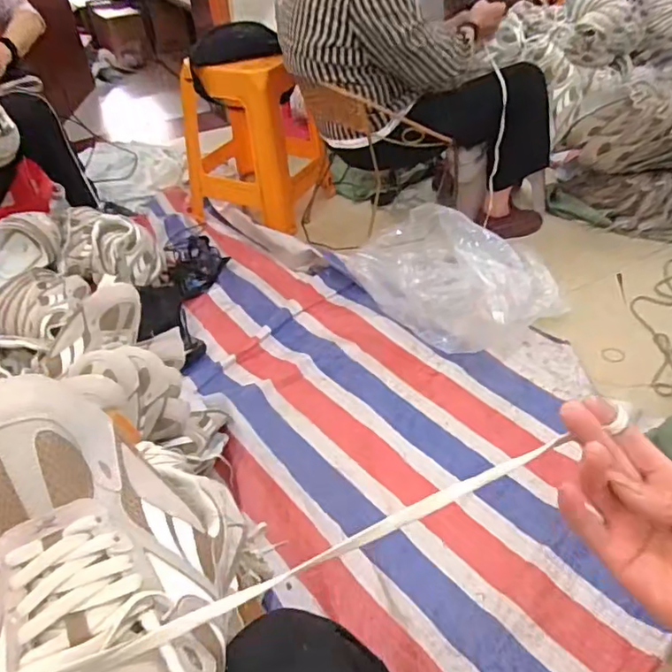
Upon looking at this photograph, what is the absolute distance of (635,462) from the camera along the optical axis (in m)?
0.327

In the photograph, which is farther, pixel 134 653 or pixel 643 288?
pixel 643 288

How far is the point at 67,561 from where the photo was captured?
0.301 metres

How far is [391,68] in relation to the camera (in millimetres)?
1221

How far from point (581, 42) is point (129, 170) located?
1649 mm

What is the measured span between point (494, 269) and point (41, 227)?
113.3cm

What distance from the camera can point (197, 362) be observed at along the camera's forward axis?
4.126ft

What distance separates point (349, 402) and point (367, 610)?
1.355ft

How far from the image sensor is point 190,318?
1.373m

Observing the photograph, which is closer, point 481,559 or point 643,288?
point 481,559

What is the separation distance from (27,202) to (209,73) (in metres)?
0.652

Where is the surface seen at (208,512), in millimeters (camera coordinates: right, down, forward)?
(-100, 138, 430)

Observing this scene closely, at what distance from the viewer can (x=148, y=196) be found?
1706mm

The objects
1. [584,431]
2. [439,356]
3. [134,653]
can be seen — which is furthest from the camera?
[439,356]

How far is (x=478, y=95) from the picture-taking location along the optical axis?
1.418m

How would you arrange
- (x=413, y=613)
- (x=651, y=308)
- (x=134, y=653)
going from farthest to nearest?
(x=651, y=308) > (x=413, y=613) > (x=134, y=653)

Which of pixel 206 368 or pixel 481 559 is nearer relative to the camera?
pixel 481 559

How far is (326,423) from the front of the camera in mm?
1122

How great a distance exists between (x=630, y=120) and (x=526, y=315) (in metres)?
0.689

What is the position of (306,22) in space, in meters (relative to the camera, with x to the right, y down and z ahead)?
(-0.065, -0.686, 1.200)

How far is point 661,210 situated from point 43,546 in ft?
5.705

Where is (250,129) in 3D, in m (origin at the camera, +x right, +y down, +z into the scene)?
(-0.225, -0.544, 1.443)

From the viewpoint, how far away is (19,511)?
303 millimetres
